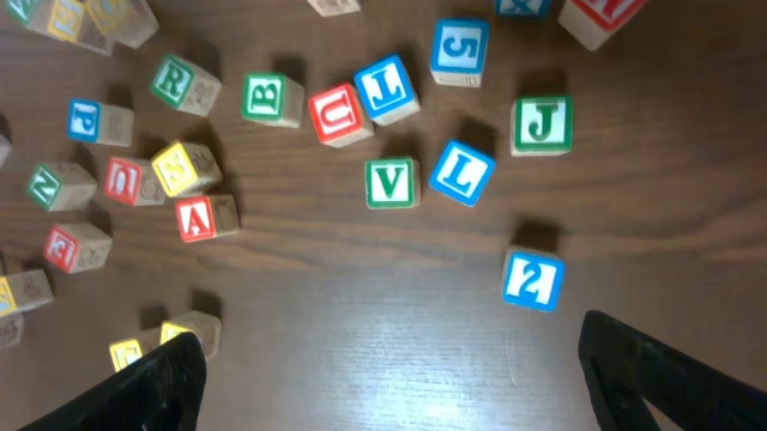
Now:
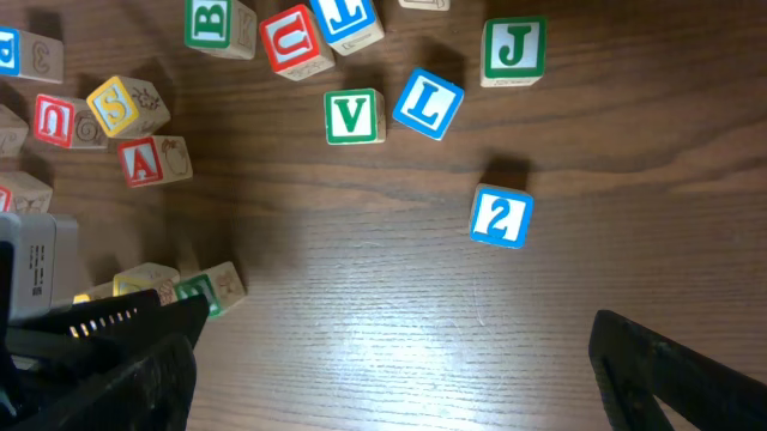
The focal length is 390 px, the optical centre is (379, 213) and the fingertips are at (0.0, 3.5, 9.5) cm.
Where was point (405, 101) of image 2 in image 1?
[440, 170]
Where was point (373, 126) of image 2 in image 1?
[410, 193]
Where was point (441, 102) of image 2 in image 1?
[474, 172]
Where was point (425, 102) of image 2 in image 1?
[459, 171]
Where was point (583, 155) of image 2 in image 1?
[611, 220]
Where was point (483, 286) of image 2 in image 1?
[515, 346]
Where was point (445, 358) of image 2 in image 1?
[477, 418]
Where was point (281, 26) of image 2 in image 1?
[328, 102]
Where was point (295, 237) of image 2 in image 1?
[333, 292]
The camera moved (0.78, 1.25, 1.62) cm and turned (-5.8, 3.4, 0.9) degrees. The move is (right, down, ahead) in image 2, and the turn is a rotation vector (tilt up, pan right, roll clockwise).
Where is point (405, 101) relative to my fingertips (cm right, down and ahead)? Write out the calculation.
In image 1: (440, 170)
Lens distortion: small
With the camera's turn undone = (440, 170) rotated by (5.8, -3.4, -0.9) degrees = (416, 129)
Shift in y = 129 - 101 = 28 px
Pixels from centre = 129 - 213 = -84 px
Depth = (focal length * move down - pixels from centre * move ahead) / shift = (390 * 1.25 - (-84) * 1.62) / 28 = (487.5 - (-136.08)) / 28 = 623.58 / 28 = 22.3 cm
Right of the camera = (x - centre x) * depth / focal length = (405 - 379) * 22.3 / 390 = 1.5 cm
Down from the camera = (y - centre y) * depth / focal length = (101 - 213) * 22.3 / 390 = -6.4 cm
Offset = (right, down, depth) - fingertips = (1.5, -6.4, 22.3) - (0.0, 3.5, 9.5) = (1.5, -9.9, 12.8) cm
Between the fingers? no
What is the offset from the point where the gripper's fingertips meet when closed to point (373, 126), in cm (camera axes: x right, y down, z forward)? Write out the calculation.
In image 1: (410, 193)
Lens distortion: small
With the camera's turn undone = (410, 193) rotated by (5.8, -3.4, -0.9) degrees = (386, 153)
Shift in y = 153 - 126 = 27 px
Pixels from centre = 153 - 213 = -60 px
Depth = (focal length * move down - pixels from centre * move ahead) / shift = (390 * 1.25 - (-60) * 1.62) / 27 = (487.5 - (-97.2)) / 27 = 584.7 / 27 = 21.7 cm
Right of the camera = (x - centre x) * depth / focal length = (373 - 379) * 21.7 / 390 = -0.3 cm
Down from the camera = (y - centre y) * depth / focal length = (126 - 213) * 21.7 / 390 = -4.8 cm
Offset = (right, down, depth) - fingertips = (-0.3, -4.8, 21.7) - (0.0, 3.5, 9.5) = (-0.3, -8.3, 12.2) cm
Between the fingers? no
